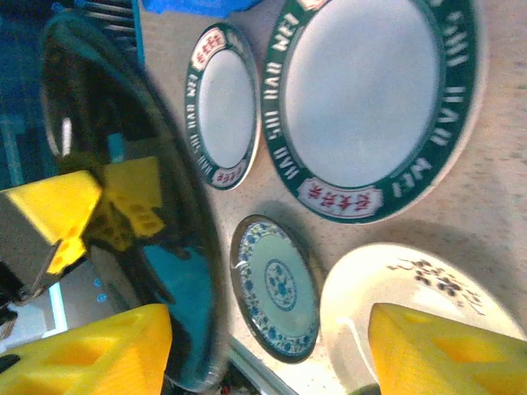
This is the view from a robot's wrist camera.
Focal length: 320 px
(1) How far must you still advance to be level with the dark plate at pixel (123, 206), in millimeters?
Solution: 71 millimeters
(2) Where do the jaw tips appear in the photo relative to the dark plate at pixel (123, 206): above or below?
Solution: below
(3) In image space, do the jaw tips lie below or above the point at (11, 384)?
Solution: above
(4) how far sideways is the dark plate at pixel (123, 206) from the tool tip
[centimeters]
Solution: 7.0 centimeters left
